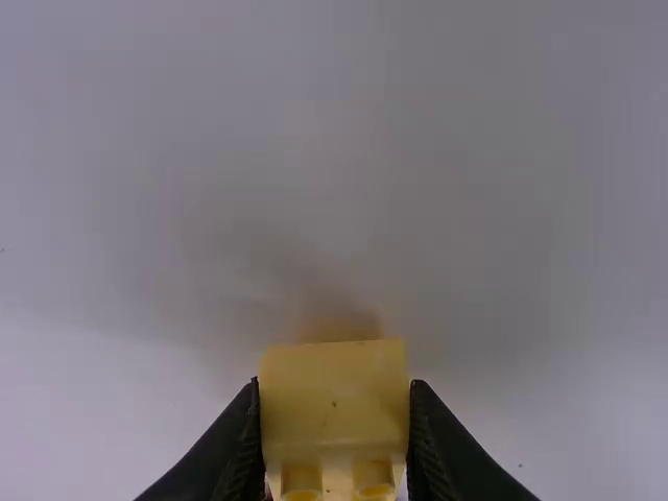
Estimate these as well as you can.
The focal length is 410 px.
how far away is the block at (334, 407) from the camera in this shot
8.7 cm
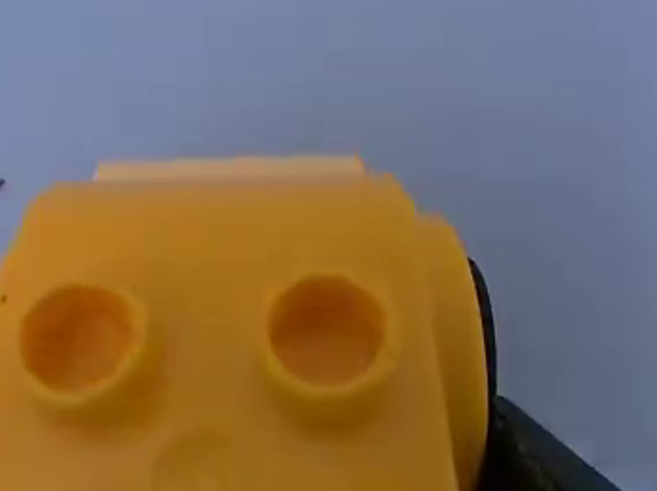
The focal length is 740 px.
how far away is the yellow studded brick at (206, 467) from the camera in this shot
6.4 cm
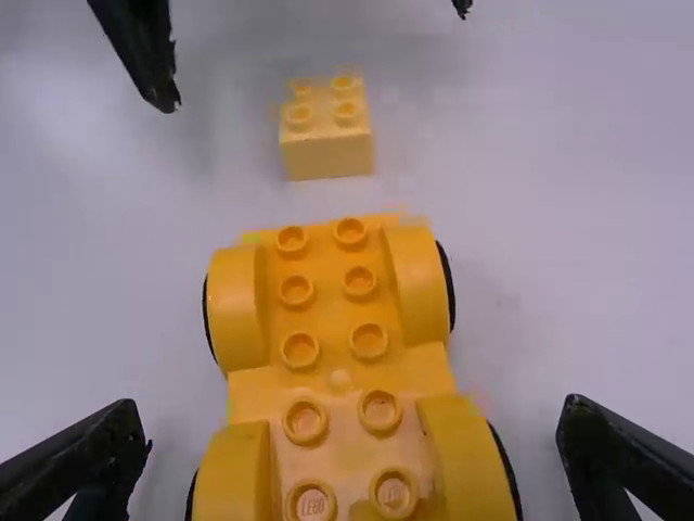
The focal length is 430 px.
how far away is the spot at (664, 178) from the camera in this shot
15.2 cm
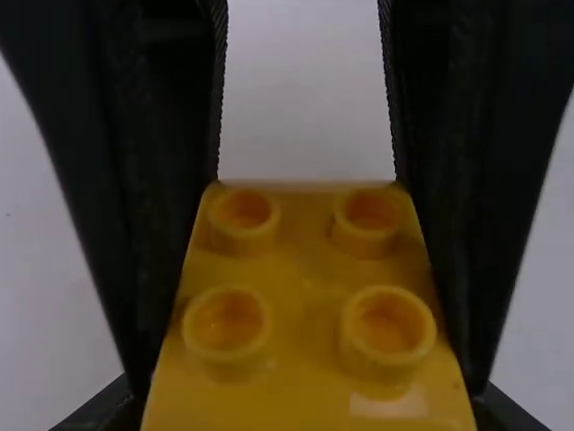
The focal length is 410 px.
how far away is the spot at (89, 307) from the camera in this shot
11.5 cm
